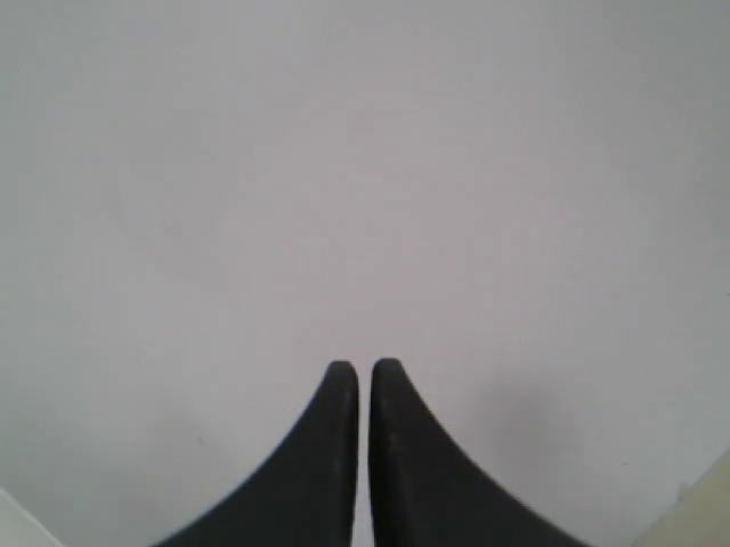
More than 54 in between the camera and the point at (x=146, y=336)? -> No.
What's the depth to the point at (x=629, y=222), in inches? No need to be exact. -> Around 24 in.
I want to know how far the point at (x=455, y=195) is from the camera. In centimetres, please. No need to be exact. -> Around 66 cm.
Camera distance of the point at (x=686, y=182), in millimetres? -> Around 580 mm.
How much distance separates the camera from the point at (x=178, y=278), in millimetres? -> Around 819 mm.
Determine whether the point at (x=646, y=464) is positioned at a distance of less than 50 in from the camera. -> Yes.
